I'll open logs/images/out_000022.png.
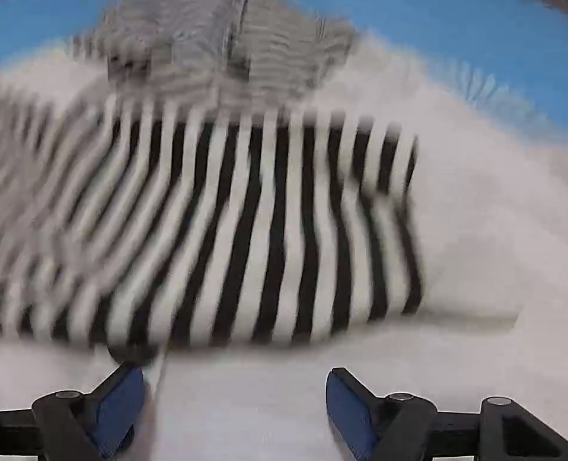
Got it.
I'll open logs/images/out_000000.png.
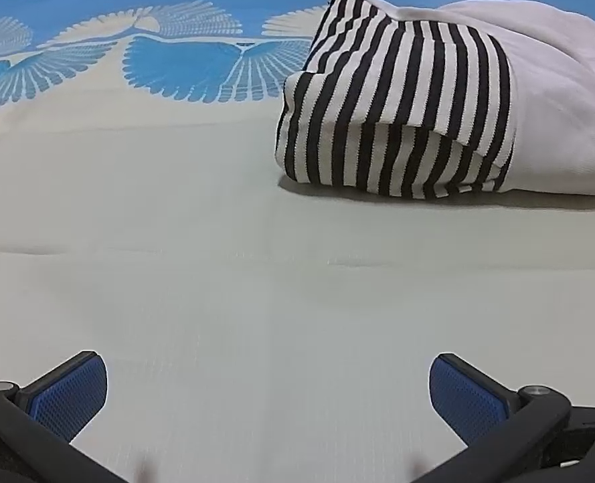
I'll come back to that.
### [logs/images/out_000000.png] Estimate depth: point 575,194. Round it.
35 centimetres

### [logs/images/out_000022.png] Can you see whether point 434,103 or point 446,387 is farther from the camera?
point 434,103

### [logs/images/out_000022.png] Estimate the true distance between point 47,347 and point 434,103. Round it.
33 centimetres

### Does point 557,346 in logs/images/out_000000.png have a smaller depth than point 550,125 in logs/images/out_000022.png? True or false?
true

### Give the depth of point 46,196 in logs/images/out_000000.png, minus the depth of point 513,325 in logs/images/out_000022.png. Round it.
15 centimetres

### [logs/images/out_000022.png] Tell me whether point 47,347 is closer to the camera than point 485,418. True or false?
false

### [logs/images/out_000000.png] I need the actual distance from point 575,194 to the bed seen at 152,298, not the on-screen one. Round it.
32 centimetres

